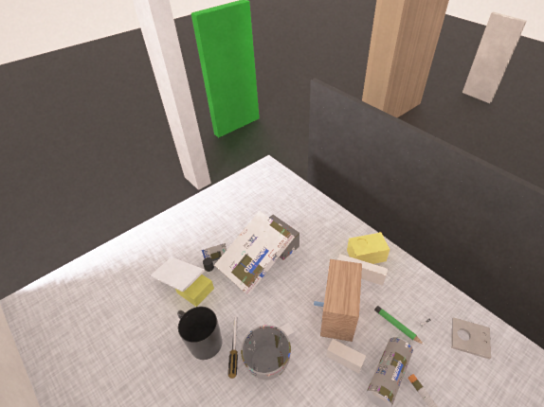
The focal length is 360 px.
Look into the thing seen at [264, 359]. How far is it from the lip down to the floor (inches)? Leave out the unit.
2.6
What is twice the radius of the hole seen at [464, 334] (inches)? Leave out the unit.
1.1
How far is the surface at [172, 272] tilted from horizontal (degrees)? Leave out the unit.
22
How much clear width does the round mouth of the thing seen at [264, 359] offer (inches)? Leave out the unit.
3.7
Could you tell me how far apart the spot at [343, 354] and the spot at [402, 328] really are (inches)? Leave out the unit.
6.2
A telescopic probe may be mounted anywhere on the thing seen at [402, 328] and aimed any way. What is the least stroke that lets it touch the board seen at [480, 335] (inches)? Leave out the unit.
2.4
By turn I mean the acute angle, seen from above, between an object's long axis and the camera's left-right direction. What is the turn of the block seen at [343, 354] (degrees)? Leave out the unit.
31
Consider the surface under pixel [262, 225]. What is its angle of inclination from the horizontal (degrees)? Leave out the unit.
24
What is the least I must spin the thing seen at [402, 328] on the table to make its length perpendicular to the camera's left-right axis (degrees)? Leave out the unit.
41
